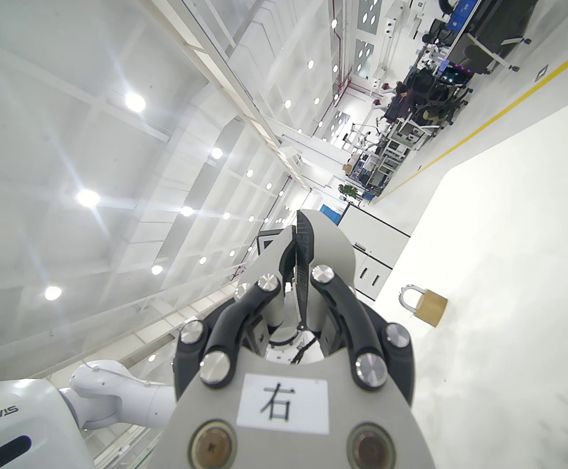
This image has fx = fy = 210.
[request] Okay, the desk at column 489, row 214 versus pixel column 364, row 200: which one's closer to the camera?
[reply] desk at column 489, row 214
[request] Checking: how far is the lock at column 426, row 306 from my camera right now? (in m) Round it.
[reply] 0.3
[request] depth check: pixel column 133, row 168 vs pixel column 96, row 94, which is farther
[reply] pixel column 133, row 168
